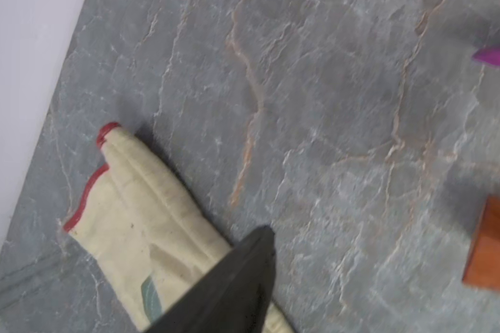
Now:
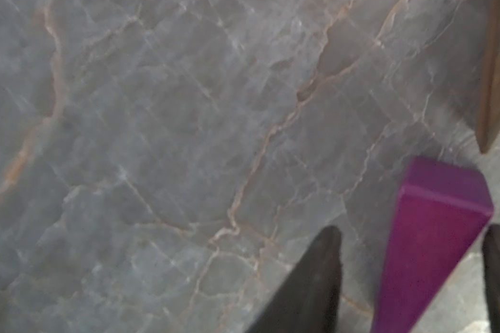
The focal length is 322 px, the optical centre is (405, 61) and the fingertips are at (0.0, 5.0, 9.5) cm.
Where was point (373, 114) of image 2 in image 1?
[477, 22]
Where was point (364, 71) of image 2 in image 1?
out of view
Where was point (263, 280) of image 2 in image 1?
[432, 173]
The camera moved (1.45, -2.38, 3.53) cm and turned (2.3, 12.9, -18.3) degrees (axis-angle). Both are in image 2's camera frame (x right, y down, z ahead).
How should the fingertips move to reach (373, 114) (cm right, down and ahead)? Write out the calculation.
Match in image 1: (477, 22)
Lens distortion: small, but non-square pixels can throw off triangulation
Depth by eye ≈ 12.0 cm
Right of the camera ≈ -1.2 cm
Down from the camera ≈ 1.8 cm
Offset = (right, down, depth) - fingertips = (-1.2, 1.8, 12.0) - (0.0, 5.0, 9.5) = (-1.2, -3.2, 2.5) cm
Between the fingers? no
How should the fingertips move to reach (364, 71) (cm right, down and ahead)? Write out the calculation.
Match in image 1: out of view, so can't triangulate
Depth by eye ≈ 12.1 cm
Right of the camera = (x - centre x) * depth / focal length = (364 - 405) * 12.1 / 322 = -1.5 cm
Down from the camera = (y - centre y) * depth / focal length = (71 - 61) * 12.1 / 322 = 0.4 cm
Offset = (right, down, depth) - fingertips = (-1.5, 0.4, 12.1) - (0.0, 5.0, 9.5) = (-1.5, -4.6, 2.6) cm
Between the fingers? no
